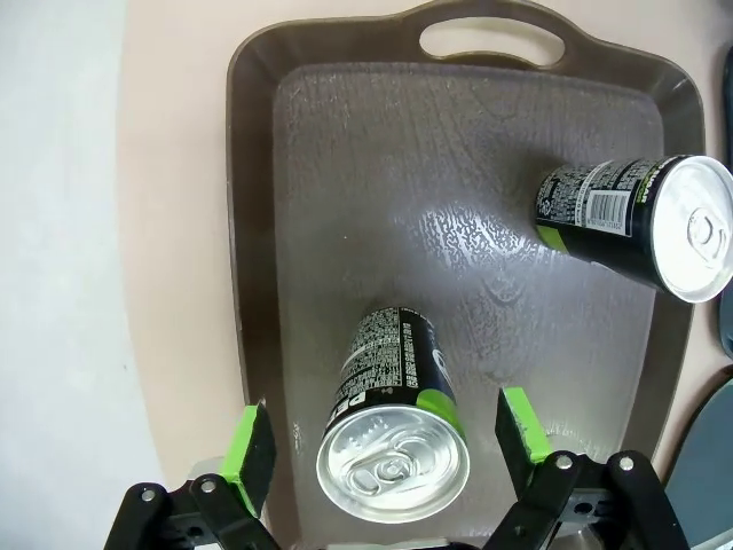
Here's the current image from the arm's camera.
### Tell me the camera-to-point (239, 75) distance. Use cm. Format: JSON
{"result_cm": 19.2}

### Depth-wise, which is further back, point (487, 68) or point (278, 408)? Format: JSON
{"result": "point (278, 408)"}

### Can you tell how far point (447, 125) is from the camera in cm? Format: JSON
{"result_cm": 21.6}

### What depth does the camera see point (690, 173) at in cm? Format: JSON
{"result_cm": 10.6}

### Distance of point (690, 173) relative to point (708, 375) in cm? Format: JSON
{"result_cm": 25.1}

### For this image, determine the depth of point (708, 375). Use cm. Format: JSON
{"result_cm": 25.0}

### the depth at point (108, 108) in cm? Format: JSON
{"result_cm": 21.9}

